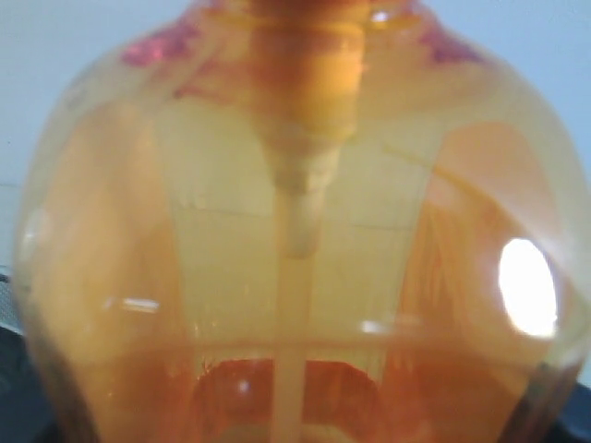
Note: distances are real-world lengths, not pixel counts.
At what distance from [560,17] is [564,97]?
5.8 cm

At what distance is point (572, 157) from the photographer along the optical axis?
1.193 ft

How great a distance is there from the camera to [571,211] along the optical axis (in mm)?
384

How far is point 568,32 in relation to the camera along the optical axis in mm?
312

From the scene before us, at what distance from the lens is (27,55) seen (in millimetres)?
379

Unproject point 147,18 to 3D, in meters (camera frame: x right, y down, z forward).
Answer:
(-0.112, -0.139, 0.349)

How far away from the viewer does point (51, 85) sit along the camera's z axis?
0.390m

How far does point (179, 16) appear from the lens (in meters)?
0.347

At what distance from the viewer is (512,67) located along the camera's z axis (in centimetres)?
33.2

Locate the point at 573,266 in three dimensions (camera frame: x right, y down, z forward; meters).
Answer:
(0.220, 0.051, 0.362)

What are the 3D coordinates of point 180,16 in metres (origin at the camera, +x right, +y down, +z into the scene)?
(-0.086, -0.141, 0.347)

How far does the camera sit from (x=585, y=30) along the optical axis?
1.018 ft

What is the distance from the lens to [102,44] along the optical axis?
1.197 ft
